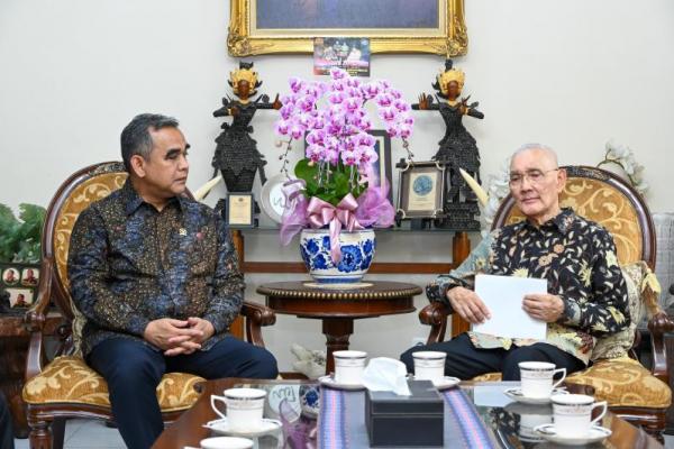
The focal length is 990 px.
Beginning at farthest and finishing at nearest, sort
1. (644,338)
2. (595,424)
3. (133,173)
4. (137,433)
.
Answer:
(644,338) > (133,173) > (137,433) > (595,424)

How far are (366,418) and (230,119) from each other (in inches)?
121

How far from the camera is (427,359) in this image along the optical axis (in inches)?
97.3

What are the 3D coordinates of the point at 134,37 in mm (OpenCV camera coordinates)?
(-1011, -933, 4938)

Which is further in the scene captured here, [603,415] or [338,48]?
[338,48]

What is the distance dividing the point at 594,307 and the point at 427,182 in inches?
67.5

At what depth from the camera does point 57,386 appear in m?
2.95

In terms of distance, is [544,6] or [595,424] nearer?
[595,424]

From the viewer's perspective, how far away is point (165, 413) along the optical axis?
289 centimetres

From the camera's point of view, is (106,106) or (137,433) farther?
(106,106)

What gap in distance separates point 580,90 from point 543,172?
1750 millimetres

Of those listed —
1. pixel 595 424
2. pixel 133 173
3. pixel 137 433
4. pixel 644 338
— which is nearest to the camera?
pixel 595 424

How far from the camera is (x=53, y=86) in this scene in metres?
4.95

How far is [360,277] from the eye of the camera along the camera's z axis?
3.81m

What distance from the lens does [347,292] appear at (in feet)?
11.8

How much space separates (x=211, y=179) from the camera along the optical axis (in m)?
4.89

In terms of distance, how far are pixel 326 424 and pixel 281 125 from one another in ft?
5.84

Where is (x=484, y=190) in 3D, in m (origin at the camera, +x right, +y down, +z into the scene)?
(0.73, -0.17, 4.89)

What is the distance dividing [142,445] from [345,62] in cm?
257

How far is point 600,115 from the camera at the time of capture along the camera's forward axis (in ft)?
16.0

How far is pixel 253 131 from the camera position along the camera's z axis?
489 centimetres

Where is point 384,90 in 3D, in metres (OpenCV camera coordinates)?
(0.18, -0.51, 3.75)

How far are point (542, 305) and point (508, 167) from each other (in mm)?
1735
